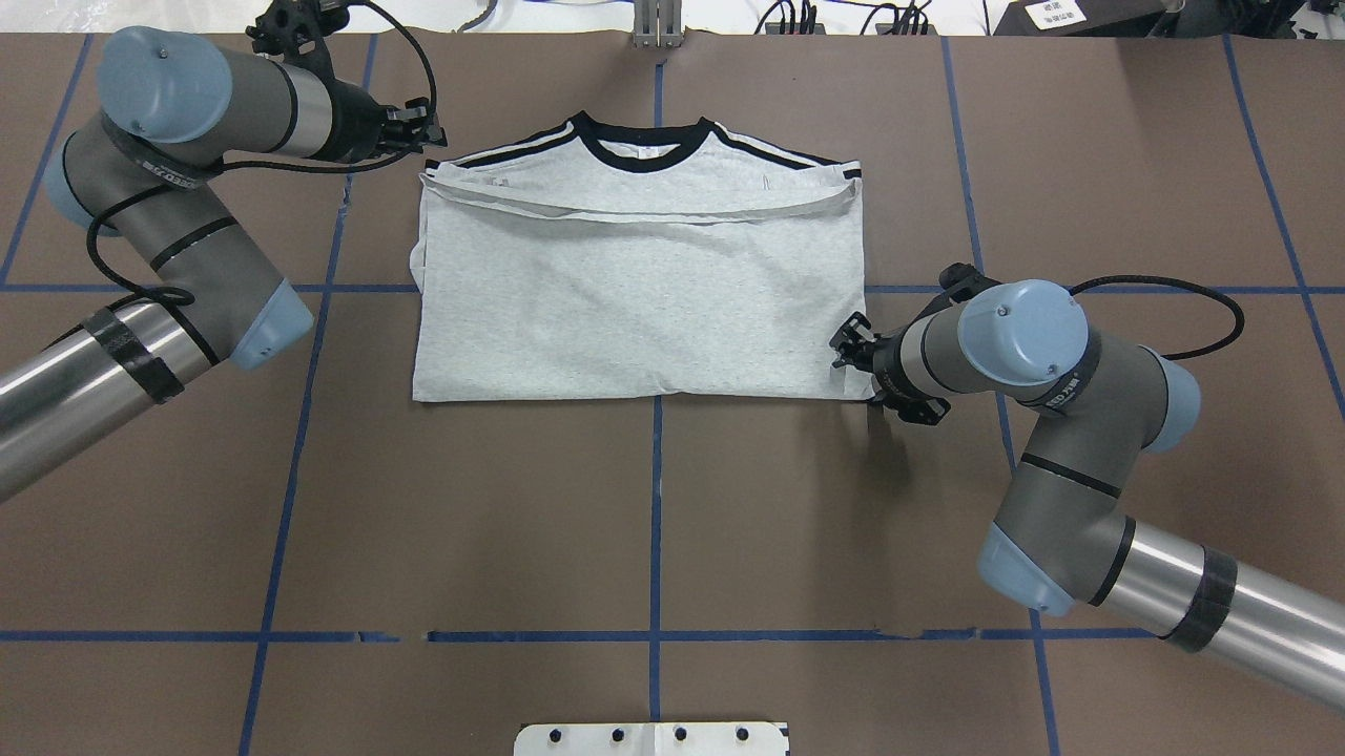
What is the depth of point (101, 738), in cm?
71.1
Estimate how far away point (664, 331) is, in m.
0.865
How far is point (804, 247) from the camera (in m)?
0.904
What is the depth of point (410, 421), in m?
0.835
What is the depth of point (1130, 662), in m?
0.758
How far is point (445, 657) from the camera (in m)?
0.746
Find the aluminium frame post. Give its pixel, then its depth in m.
(658, 23), 0.992 m
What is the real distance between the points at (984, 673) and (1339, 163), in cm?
84.8
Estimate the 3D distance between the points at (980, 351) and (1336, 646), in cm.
29.7
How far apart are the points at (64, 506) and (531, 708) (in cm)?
55.2
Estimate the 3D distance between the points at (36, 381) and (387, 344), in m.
0.367
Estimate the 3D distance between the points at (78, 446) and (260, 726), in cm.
34.4
